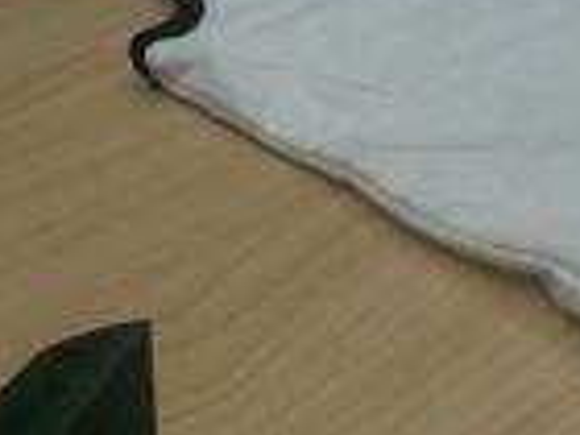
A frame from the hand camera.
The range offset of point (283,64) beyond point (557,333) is 11.2cm.
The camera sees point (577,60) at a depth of 24.4cm.
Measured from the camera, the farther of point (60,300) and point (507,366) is point (60,300).
